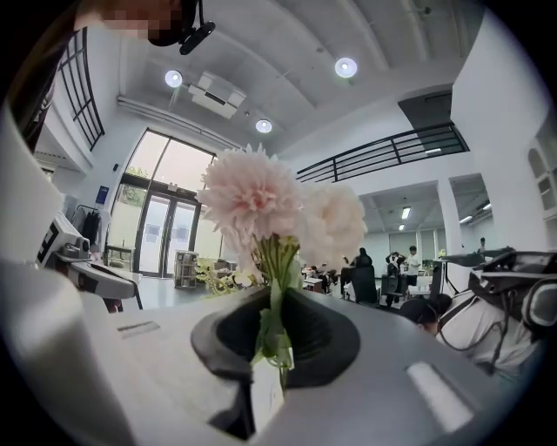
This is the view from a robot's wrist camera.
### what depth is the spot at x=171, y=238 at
3.37 meters.

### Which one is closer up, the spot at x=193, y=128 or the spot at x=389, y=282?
The spot at x=389, y=282.

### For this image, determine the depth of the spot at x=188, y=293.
2.53 meters.

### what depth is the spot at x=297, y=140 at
4.51 meters.

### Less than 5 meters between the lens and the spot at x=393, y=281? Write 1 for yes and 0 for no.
1

